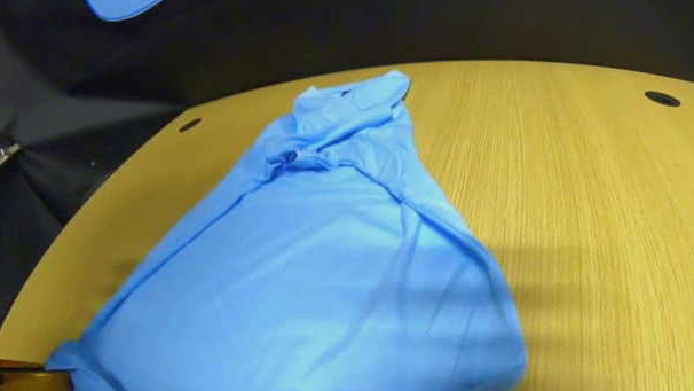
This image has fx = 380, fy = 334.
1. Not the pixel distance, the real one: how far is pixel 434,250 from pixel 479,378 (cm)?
It comes to 11.2 cm.
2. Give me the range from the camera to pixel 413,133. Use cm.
Pixel 413,133 sits about 42.6 cm away.
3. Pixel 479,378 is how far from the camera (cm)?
Close to 16.7 cm.
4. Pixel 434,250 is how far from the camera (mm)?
It's 257 mm away.
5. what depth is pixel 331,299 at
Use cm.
Maybe 24.6 cm.
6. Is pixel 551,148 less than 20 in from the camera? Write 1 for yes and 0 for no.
1
